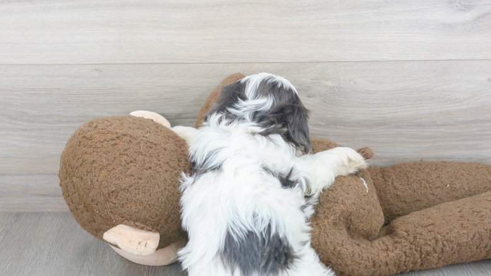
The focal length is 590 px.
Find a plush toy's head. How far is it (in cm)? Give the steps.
Location: (124, 176)
Opposite edges: (67, 142), (179, 210)
Size in the image = sqrt((179 - 67)**2 + (210 - 142)**2) = 131 px
Real size ~ 14.0 cm
Depth = focal length * real size / size in the image = 590 * 14.0 / 131 = 63.1 cm
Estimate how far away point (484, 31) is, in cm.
73.2
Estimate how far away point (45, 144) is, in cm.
80.2
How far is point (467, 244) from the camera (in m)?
0.670
